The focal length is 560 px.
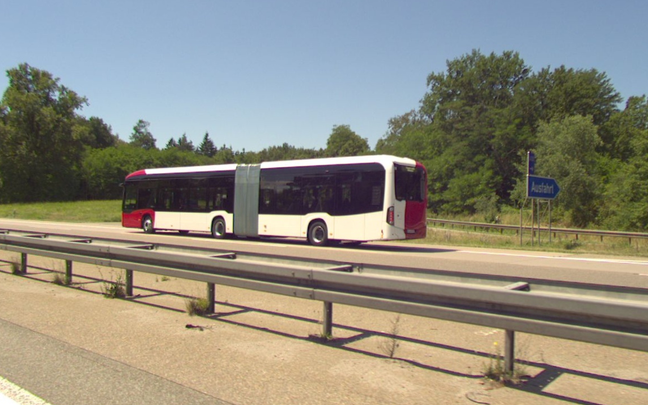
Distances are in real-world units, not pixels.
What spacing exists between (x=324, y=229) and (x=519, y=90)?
194 feet

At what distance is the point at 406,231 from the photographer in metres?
18.9

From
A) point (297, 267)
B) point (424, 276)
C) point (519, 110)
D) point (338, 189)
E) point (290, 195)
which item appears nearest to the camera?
point (424, 276)

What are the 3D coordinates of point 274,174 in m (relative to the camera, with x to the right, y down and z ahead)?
(-2.04, -1.11, 23.20)

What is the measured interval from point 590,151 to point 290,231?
117ft

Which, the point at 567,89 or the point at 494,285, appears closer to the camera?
the point at 494,285

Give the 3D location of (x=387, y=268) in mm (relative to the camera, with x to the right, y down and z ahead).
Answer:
(1564, 1560, 13788)

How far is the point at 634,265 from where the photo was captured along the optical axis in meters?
16.1

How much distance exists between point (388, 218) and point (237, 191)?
10.1 meters

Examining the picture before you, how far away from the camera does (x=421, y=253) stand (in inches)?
773

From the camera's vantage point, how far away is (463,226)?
1940 cm

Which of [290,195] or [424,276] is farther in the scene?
[290,195]

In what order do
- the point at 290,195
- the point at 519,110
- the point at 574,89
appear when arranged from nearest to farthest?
the point at 290,195, the point at 574,89, the point at 519,110

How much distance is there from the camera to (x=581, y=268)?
581 inches

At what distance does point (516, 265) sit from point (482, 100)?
211 feet

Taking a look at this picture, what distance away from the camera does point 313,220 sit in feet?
70.9

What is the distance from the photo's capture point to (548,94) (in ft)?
248

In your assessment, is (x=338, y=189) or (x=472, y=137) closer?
(x=338, y=189)

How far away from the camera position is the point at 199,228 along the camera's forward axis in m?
26.2

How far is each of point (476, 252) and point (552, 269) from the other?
22.4 feet

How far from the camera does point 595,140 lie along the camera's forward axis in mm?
48657

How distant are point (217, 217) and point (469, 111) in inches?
2102

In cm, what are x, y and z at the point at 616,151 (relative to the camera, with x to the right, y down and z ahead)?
(4134, -691, 7861)
